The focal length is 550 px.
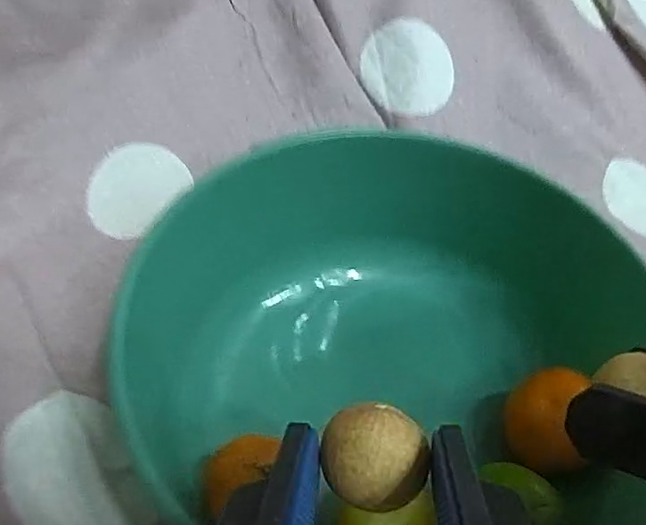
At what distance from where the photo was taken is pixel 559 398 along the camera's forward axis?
19.6 centimetres

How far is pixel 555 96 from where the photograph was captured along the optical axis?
365 millimetres

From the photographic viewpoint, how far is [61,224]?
29.7cm

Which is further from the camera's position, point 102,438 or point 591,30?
point 591,30

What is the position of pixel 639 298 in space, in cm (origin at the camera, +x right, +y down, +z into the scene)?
(13.0, 1.3, 19.9)

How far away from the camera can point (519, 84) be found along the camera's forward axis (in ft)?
1.20

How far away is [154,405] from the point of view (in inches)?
6.61

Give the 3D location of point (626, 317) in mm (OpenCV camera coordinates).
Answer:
(128, 22, 205)

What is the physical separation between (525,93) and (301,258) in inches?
8.80

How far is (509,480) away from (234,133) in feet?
0.87

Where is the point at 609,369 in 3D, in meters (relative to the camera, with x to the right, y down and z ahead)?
(0.073, 0.027, 0.125)

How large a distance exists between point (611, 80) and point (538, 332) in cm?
25.0

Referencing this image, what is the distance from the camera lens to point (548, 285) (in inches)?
9.74

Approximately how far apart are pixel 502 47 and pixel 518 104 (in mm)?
46

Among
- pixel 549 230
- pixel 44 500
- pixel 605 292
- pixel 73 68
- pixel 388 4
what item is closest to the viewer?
pixel 44 500

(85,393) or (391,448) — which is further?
(85,393)

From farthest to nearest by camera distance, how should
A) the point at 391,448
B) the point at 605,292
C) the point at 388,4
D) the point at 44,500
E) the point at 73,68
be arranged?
1. the point at 388,4
2. the point at 73,68
3. the point at 605,292
4. the point at 44,500
5. the point at 391,448

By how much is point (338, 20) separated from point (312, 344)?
23.3cm

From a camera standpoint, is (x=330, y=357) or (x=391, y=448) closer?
(x=391, y=448)

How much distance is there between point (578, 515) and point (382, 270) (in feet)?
0.49

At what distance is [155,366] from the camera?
180 mm

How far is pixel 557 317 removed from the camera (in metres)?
0.24

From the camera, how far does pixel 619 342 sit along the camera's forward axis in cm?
20.7
